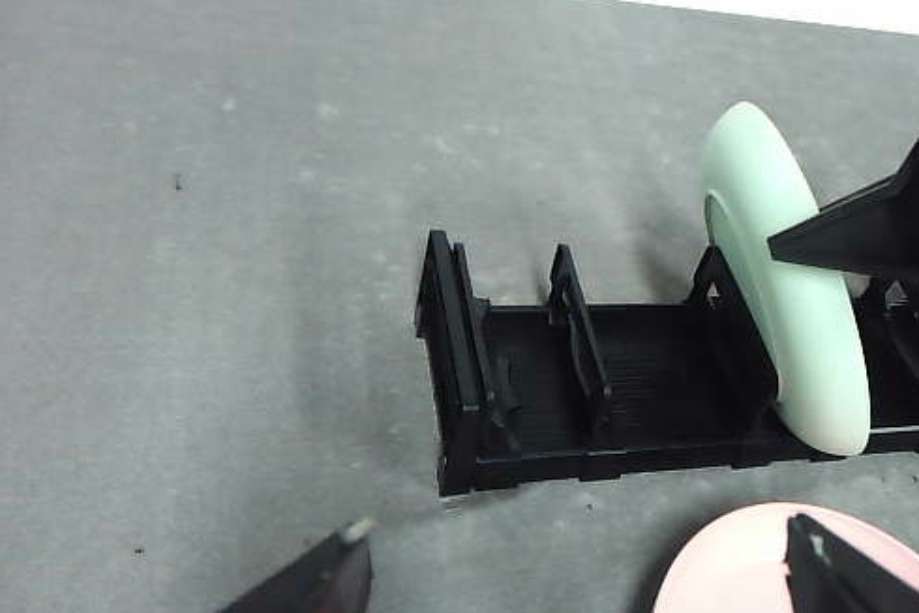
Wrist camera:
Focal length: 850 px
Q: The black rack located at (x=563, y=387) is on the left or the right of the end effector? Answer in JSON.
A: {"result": "left"}
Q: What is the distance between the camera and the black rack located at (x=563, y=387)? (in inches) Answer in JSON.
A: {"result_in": 19.8}
